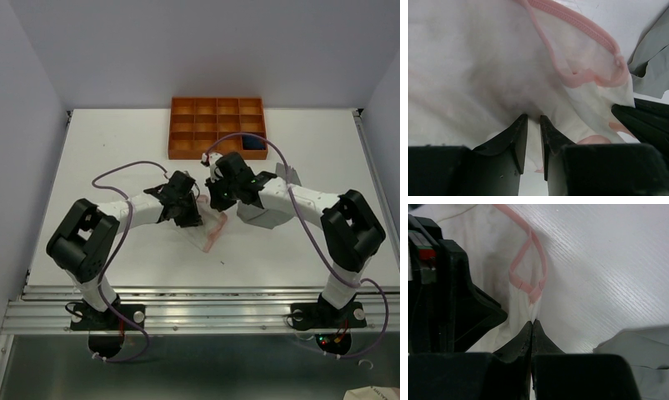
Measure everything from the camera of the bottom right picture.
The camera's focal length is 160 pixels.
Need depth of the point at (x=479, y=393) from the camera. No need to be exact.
I'd say 29 millimetres.
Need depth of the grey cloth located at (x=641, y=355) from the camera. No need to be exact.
I'd say 192 millimetres.
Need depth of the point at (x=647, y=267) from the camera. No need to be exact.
I'd say 173 millimetres.
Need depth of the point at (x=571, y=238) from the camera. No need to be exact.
I'd say 183 millimetres.
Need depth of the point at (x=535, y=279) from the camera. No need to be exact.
I'd say 205 millimetres.
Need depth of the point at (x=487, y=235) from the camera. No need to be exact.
I'd say 202 millimetres.
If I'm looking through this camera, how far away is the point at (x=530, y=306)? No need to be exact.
It's roughly 205 millimetres from the lens.
